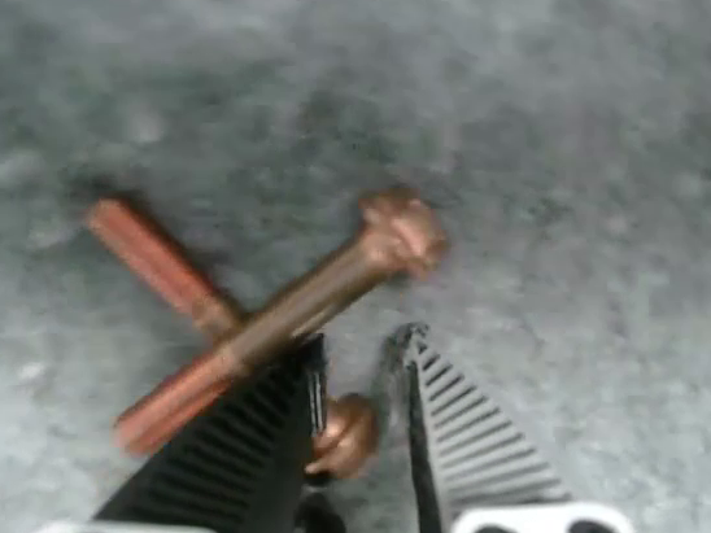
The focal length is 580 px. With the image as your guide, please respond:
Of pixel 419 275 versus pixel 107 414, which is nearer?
pixel 419 275

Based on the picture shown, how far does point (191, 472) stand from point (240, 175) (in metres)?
0.06

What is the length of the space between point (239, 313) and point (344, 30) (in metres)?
0.06

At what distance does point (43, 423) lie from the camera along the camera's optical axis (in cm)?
14.3

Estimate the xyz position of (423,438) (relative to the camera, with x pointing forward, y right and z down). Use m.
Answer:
(0.096, 0.011, 0.028)

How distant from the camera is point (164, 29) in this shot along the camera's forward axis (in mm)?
105

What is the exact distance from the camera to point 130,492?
0.281 ft

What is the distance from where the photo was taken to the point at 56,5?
0.10 m

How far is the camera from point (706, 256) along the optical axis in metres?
0.11

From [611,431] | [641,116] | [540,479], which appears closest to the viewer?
[540,479]

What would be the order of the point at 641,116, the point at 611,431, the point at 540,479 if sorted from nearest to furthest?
the point at 540,479 → the point at 641,116 → the point at 611,431

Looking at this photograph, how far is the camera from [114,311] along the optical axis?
0.13 metres

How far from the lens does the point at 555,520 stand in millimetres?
75

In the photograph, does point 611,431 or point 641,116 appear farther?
point 611,431

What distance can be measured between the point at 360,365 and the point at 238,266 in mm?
34

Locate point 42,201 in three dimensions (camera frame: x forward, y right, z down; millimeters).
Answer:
(120, -64, -13)

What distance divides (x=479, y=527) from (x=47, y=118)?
104mm

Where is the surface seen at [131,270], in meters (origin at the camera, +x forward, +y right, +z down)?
(0.125, -0.048, 0.001)

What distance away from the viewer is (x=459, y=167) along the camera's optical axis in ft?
0.36

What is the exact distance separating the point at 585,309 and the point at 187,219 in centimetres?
8.4

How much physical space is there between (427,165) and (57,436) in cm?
11.1

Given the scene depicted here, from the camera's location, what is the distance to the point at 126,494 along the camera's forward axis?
0.09 metres

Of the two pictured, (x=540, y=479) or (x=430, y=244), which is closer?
(x=540, y=479)
